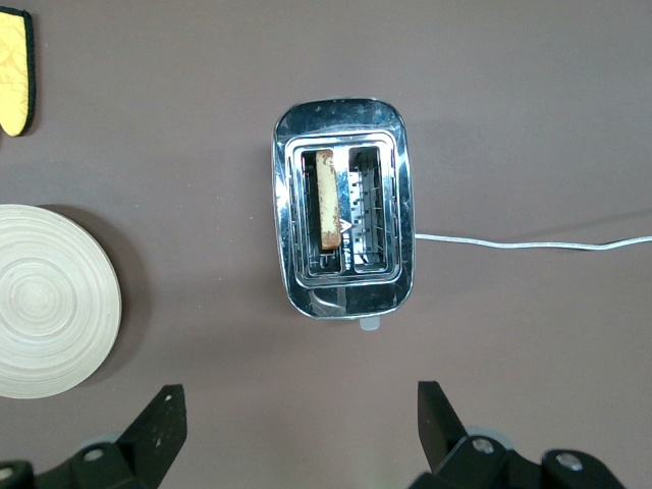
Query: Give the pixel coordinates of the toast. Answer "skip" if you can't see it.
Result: [326, 199]
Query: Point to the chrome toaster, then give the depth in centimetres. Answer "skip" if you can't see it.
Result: [341, 295], 45 cm
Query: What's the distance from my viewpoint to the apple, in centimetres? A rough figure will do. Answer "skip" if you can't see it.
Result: skip
